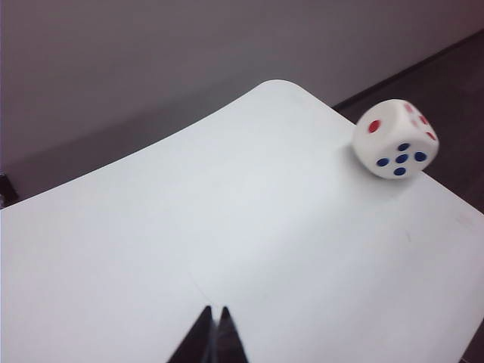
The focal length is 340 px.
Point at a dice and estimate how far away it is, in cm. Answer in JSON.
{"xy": [395, 138], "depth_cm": 43.1}
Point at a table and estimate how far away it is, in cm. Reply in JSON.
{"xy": [228, 228], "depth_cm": 41.3}
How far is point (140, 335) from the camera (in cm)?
32.2
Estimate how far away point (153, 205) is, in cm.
42.0
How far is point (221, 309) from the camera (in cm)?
34.8
